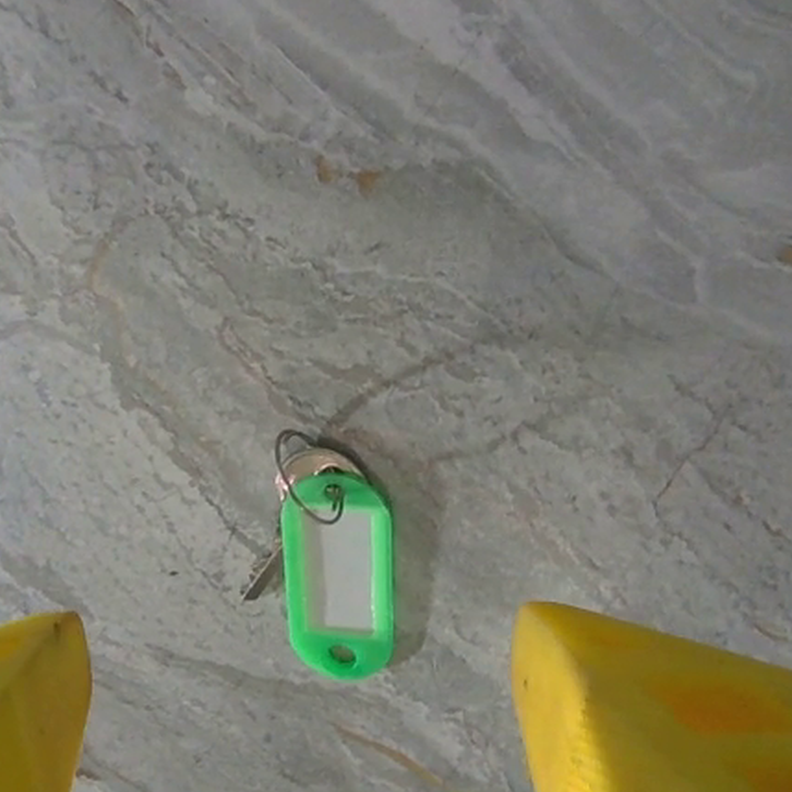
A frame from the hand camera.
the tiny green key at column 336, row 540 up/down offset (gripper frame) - down: 2 cm
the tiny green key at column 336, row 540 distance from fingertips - 5 cm
